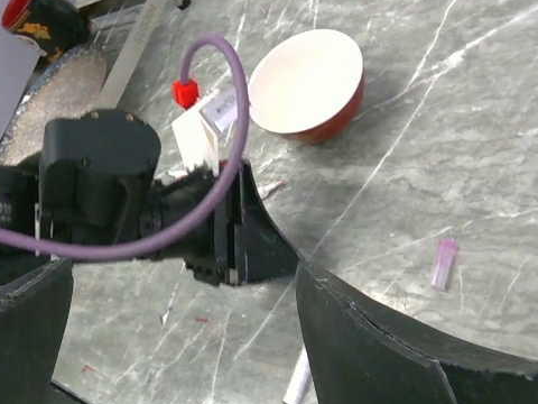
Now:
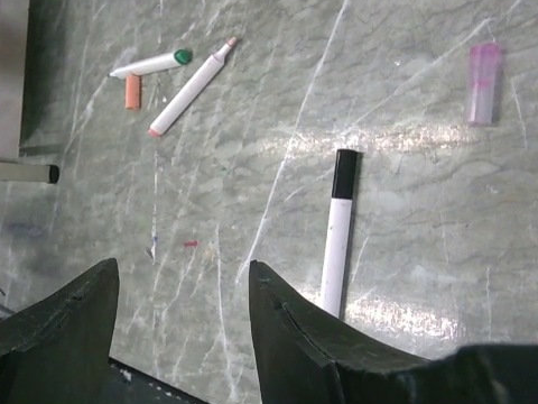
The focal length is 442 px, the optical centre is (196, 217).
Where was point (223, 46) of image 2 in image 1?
[270, 184]
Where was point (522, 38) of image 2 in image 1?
[469, 244]
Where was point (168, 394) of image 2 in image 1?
out of view
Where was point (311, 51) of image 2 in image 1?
[333, 208]
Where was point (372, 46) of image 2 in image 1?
[377, 219]
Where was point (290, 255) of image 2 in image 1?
[286, 346]
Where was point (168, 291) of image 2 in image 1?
[169, 354]
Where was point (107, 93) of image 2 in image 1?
hidden
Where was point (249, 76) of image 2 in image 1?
[284, 211]
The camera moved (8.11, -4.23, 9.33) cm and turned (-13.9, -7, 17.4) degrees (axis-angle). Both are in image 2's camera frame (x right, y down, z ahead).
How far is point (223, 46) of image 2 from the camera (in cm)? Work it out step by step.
Match in image 1: (270, 184)
Lens distortion: small
Without the rotation = (270, 184) rotated by (13.9, 7, -17.4) degrees = (301, 39)
Disparity in x = 301 - 223 = 78 px
Pixels from centre = 301 - 196 = 105 px
Depth = (focal length * move right - pixels from centre * move ahead) / disparity = (442 * 8.11 - 105 * 9.33) / 78 = (3584.62 - 979.65) / 78 = 2604.97 / 78 = 33.4 cm
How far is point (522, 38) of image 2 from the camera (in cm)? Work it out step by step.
Match in image 1: (469, 244)
Lens distortion: too large to triangulate
Depth by eye ~ 21.3 cm
